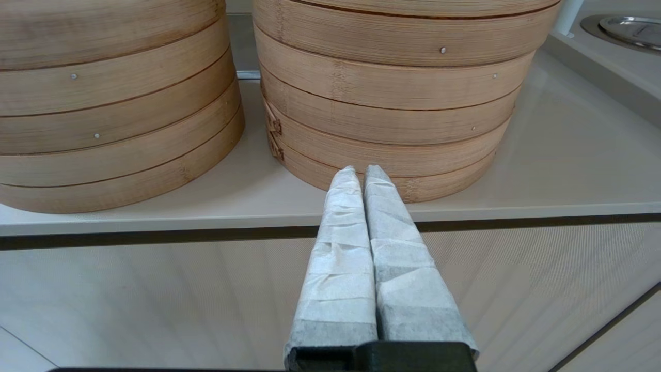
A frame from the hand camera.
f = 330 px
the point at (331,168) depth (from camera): 31.9 centimetres
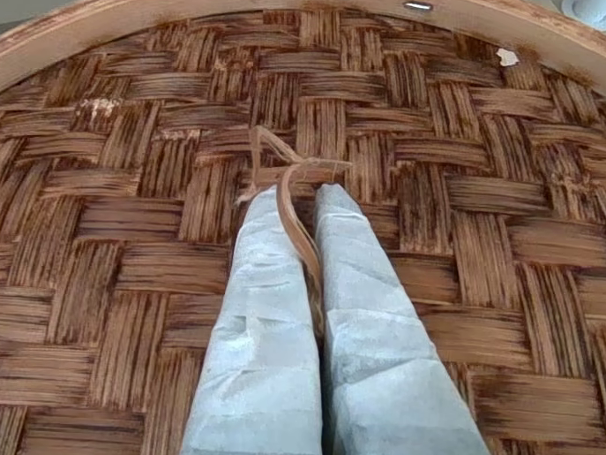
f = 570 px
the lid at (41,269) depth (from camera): 12.9 centimetres
